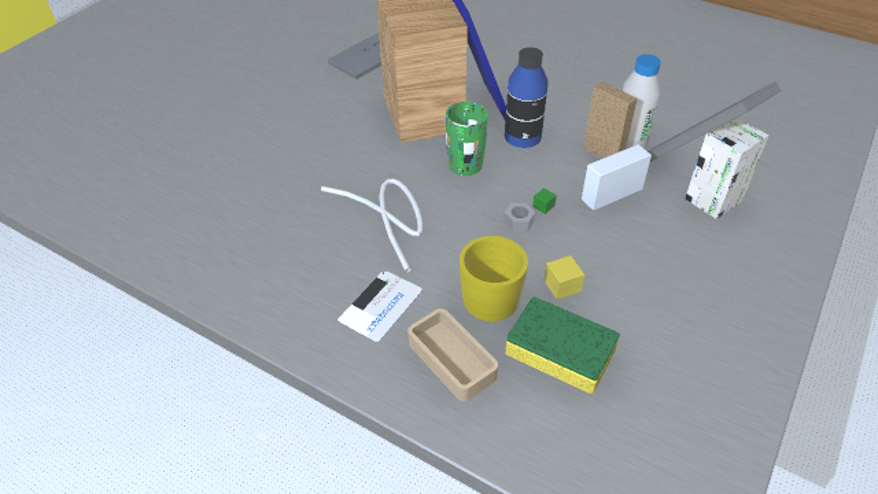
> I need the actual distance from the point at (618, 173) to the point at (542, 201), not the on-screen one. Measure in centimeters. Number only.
9.4
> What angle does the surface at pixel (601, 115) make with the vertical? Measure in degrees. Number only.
0
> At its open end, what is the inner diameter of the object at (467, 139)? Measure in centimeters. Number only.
4.6
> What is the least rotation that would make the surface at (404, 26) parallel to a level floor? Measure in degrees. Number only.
0
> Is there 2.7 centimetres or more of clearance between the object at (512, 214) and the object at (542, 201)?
no
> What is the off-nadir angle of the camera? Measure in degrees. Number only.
43
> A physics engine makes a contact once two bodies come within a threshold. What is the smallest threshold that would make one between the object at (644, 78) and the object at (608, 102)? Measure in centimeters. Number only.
2.0
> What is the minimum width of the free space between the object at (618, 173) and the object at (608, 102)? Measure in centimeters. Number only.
2.9
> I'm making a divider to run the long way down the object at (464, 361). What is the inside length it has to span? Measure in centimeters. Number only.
8.6
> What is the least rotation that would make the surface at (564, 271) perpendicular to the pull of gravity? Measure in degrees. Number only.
1
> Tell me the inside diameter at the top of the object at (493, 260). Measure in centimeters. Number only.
6.1
